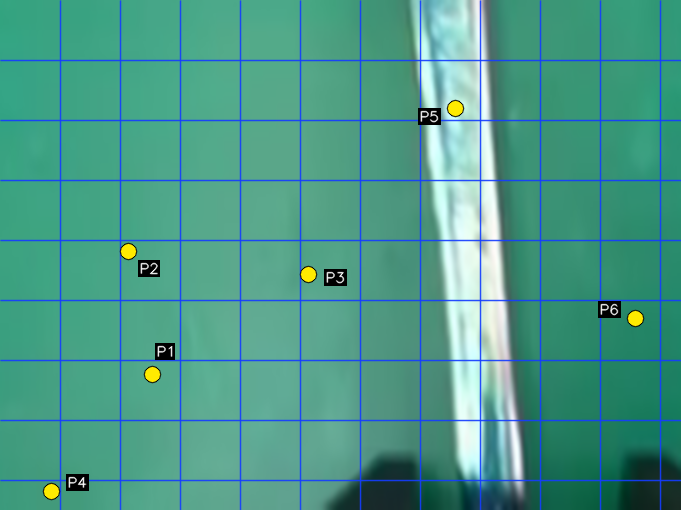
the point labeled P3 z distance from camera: 0.110 m
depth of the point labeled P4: 0.109 m
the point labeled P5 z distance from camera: 0.107 m
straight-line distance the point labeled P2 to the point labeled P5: 0.037 m
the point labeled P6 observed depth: 0.104 m
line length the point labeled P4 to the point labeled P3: 0.034 m
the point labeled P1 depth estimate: 0.111 m
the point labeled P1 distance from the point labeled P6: 0.049 m
